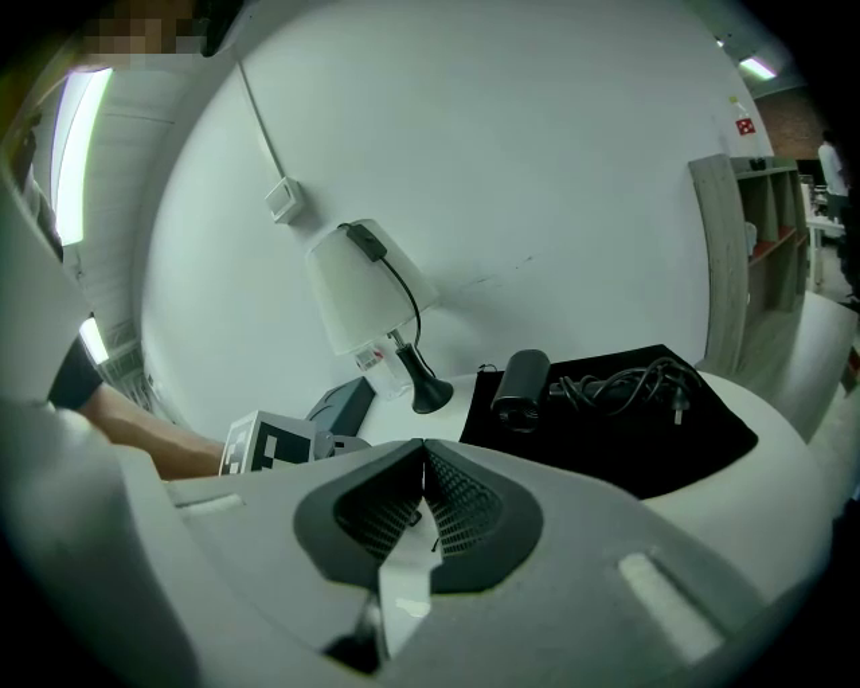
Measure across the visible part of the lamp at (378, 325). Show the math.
Real size ≈ 15.9 cm
Endpoints: (347, 353), (429, 283)
Size in pixels = √((429 - 347)² + (353 - 283)²) = 108 px
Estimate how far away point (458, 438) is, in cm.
30.2
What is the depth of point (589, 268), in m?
0.36
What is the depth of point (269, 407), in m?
0.75
